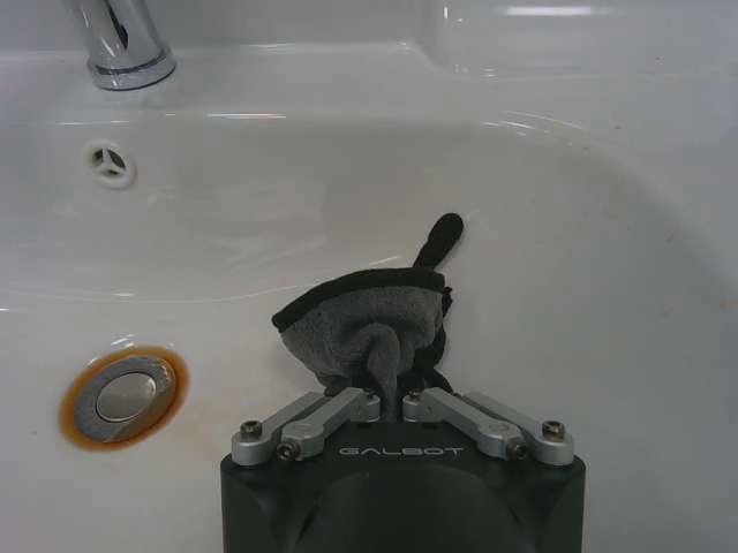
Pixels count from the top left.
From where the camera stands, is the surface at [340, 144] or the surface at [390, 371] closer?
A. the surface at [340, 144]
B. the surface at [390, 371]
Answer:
B
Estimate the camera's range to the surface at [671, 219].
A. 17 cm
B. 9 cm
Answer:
A
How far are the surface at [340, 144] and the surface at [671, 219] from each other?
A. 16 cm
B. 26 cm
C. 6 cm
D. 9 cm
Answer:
A
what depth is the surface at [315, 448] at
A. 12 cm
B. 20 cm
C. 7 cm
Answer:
A
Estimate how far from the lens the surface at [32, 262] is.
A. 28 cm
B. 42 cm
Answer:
A
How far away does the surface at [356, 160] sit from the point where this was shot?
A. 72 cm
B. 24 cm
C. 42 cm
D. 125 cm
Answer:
B
